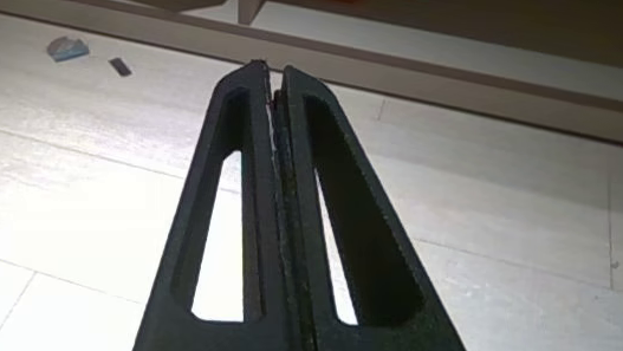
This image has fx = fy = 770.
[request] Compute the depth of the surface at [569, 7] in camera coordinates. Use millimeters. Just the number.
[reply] 1192
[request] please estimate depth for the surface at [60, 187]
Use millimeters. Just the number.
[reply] 971
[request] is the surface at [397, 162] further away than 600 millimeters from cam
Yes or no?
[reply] yes
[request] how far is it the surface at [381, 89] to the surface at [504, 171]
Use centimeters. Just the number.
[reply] 20.8
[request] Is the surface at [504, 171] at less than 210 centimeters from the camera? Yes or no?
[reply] yes
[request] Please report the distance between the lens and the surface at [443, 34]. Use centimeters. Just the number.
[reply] 113.0
